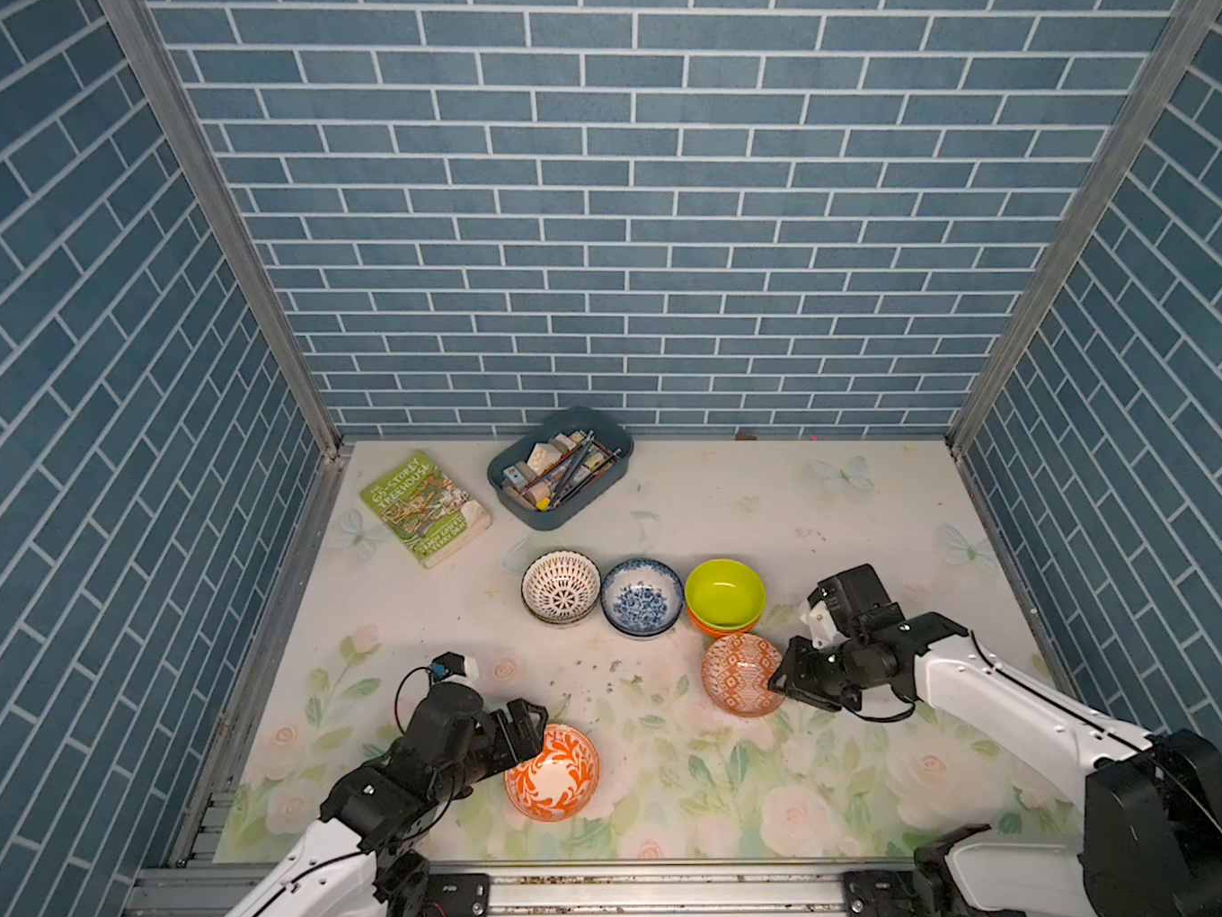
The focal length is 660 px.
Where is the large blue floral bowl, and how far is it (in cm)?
(641, 597), 98.7 cm
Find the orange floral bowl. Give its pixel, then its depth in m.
(557, 784), 0.828 m
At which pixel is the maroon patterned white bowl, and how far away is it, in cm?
(559, 586), 99.5 cm
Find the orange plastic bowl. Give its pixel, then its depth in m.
(708, 628), 0.915 m
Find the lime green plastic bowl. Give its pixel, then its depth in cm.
(724, 595), 98.5 cm
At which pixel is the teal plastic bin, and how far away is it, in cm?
(574, 464), 116.0 cm
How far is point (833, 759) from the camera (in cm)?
86.4
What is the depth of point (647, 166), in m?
0.886
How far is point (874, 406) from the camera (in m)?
1.219
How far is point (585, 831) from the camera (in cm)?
81.1
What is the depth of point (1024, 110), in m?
0.836
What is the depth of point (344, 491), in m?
1.167
